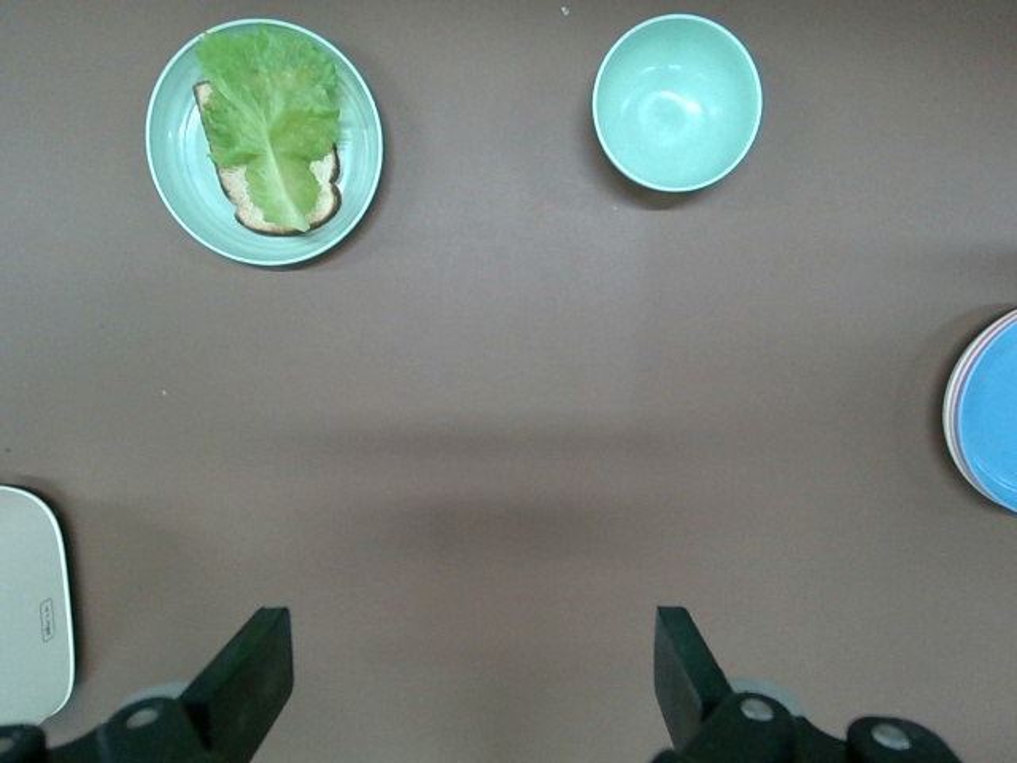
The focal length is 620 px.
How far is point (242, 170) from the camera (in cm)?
51.7
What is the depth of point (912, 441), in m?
0.572
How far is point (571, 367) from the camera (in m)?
0.563
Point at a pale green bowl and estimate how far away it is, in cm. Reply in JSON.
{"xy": [677, 102], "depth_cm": 51.9}
